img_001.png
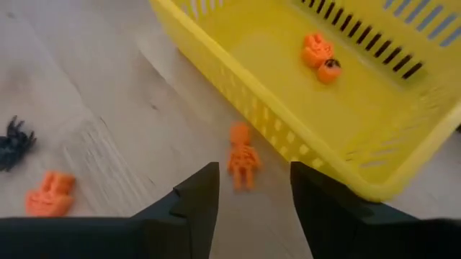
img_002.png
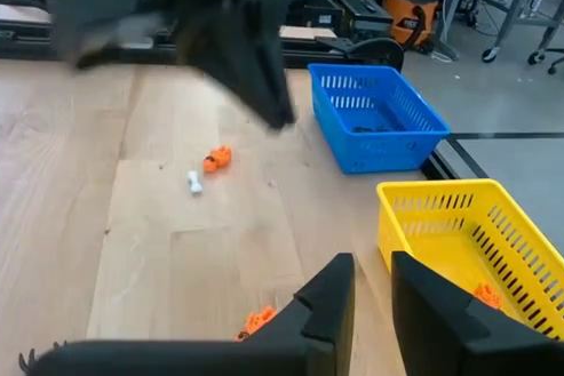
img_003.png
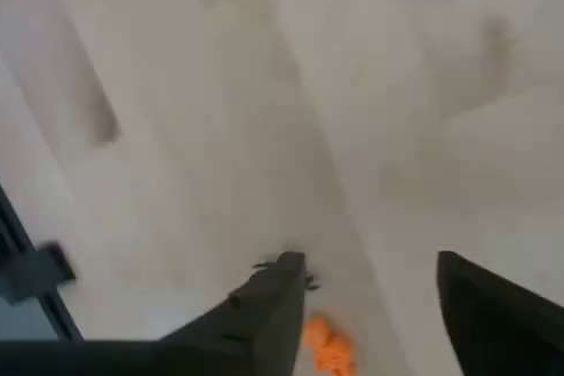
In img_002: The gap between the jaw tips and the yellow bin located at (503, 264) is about 9 inches.
